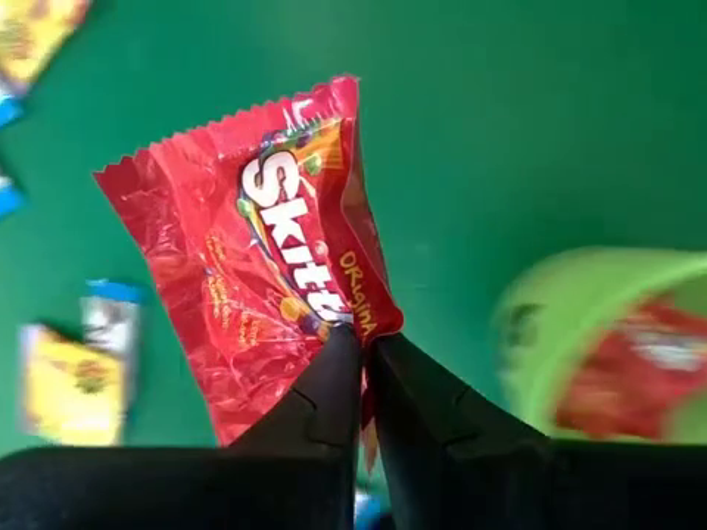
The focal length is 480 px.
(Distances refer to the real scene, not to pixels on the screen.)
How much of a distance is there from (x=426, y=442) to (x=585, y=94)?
9.94 inches

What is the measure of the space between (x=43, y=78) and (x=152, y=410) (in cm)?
21.3

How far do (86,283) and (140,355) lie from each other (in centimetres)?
5.7

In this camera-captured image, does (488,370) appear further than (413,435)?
Yes

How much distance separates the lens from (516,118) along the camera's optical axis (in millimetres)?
263

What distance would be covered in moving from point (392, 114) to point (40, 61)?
0.199 meters

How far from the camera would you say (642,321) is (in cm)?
24.4

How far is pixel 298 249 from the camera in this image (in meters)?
0.100

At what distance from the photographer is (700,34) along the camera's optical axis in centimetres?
25.4

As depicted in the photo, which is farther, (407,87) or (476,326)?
(476,326)

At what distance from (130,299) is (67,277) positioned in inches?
1.76

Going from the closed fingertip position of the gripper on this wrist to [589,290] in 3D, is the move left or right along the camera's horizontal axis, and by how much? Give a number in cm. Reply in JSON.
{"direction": "right", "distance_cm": 9.0}

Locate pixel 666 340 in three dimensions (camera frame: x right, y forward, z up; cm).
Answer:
(15.3, 24.1, -3.7)

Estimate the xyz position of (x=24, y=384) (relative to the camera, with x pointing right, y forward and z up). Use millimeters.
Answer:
(-220, 302, -80)

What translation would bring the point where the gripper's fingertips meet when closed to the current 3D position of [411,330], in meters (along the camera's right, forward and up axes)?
(0.031, 0.180, -0.019)

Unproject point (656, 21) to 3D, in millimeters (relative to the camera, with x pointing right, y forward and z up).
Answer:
(154, 252, 125)

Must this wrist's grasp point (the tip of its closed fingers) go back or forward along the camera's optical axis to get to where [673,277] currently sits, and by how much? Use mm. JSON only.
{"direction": "forward", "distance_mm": 53}

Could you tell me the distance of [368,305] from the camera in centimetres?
10.0

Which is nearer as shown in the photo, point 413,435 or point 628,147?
point 413,435

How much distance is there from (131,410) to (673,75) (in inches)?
14.65

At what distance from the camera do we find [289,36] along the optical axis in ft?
0.840

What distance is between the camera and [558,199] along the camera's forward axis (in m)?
0.272

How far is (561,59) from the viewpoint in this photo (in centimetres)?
25.7

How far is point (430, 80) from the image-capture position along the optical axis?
0.260m

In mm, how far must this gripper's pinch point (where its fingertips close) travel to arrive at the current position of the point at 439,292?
181
